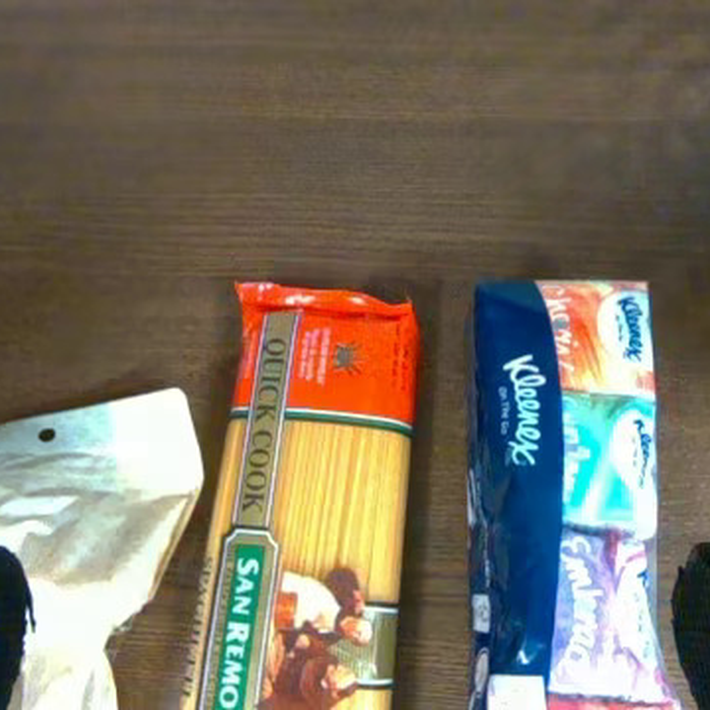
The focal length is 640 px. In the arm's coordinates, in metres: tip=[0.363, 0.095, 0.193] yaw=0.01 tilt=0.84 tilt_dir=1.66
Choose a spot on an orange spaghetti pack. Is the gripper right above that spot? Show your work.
Orange spaghetti pack: at (320, 496)
Spot straight below the gripper: (402, 603)
Error right in the image ≈ -0.034 m
Error up in the image ≈ 0.042 m
Image right, in the arm's axes = (cos(yaw), sin(yaw)) = (cos(0.01), sin(0.01)) = (1.000, 0.010)
Image up, in the arm's axes = (-sin(yaw), cos(yaw)) = (-0.010, 1.000)
Move = error right · image right + error up · image up = -0.034 · (1.000, 0.010) + 0.042 · (-0.010, 1.000) = (-0.034, 0.042) m
Target = tip + move = (0.363, 0.095) + (-0.034, 0.042) = (0.329, 0.137) m
Distance to move = √((-0.034)² + 0.042²) = 0.054 m
Lined up (within 0.02 m)? 0.054 ≥ 0.02, so no
